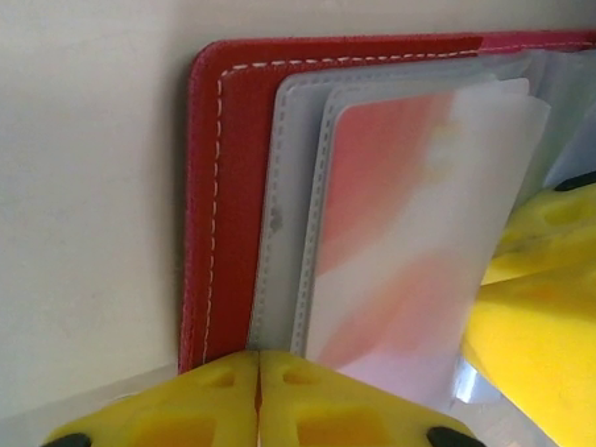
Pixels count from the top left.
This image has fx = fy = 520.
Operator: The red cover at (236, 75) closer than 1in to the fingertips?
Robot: nope
